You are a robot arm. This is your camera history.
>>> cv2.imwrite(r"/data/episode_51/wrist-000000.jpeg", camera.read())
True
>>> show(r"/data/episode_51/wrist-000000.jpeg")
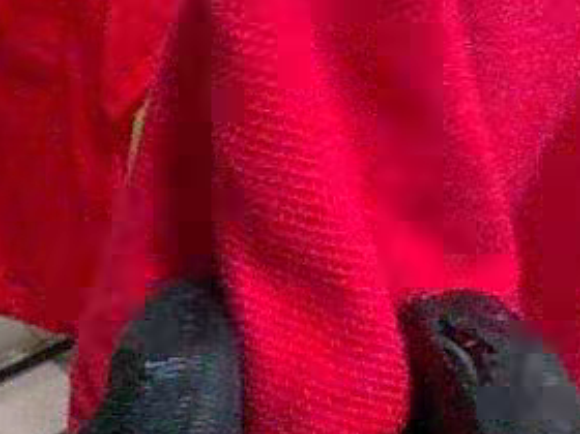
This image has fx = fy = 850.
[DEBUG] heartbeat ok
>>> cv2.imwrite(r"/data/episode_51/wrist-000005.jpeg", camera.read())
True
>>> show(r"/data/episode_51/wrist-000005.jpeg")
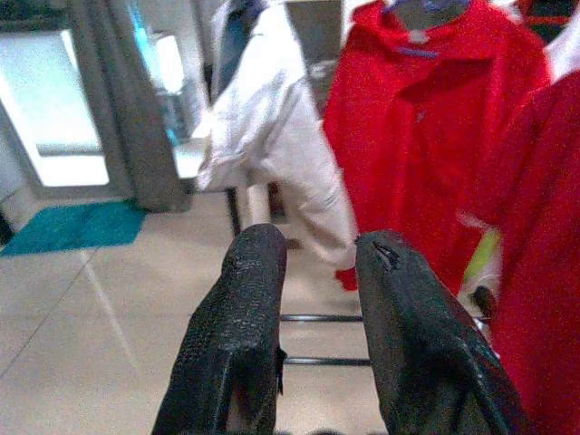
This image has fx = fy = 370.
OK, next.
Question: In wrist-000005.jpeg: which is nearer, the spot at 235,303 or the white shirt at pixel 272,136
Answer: the spot at 235,303

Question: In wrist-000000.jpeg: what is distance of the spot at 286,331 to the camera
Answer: 3.1 inches

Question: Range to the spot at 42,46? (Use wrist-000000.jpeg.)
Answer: 28.5 inches

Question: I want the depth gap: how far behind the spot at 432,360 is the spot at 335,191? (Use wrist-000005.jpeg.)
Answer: 21.6 inches

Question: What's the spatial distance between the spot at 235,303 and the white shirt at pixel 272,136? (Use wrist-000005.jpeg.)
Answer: 20.3 inches

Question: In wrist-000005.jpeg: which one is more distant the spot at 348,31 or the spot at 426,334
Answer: the spot at 348,31

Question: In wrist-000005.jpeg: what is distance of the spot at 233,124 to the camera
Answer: 21.2 inches

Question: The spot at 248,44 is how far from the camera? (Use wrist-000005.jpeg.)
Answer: 20.1 inches

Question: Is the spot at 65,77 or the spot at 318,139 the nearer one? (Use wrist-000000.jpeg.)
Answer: the spot at 318,139

